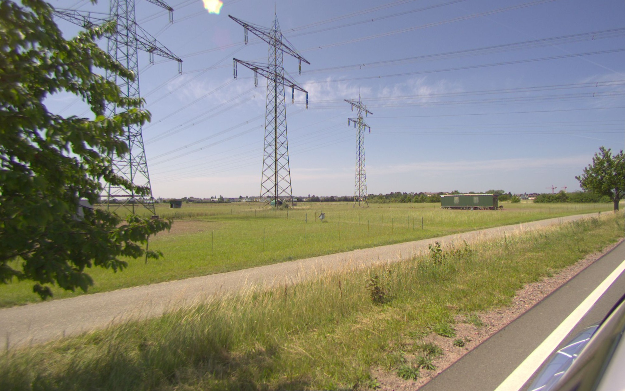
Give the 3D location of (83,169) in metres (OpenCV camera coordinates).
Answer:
(-3.59, -0.34, 5.16)

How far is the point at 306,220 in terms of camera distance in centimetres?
3547

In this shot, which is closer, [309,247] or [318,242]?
[309,247]

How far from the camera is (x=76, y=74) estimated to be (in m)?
2.64

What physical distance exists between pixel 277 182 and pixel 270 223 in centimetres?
3101

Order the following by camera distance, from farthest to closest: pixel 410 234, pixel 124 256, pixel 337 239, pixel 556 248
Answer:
pixel 410 234 > pixel 337 239 > pixel 124 256 > pixel 556 248

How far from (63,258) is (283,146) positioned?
181 feet

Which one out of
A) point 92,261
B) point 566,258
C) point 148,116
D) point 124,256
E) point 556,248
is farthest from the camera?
point 124,256

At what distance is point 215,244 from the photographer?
16992 millimetres

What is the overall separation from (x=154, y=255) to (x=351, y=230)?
46.5 feet

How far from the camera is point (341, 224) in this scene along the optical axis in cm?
2825

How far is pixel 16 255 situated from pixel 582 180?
146 ft

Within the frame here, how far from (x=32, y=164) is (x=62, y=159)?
1.05 feet

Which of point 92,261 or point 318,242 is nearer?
point 92,261

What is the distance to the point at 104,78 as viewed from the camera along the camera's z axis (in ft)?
9.68

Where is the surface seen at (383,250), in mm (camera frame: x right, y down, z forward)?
(3525, 2660, 15212)

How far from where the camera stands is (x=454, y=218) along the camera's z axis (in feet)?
114

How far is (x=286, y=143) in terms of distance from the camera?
66.4 meters

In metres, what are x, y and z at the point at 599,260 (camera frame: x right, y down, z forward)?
(6.57, 1.50, 7.28)

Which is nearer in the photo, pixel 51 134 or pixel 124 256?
pixel 51 134

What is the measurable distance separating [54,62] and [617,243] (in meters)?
14.4

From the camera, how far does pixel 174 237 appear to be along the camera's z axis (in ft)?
68.9

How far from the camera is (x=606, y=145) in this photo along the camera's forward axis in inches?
1297
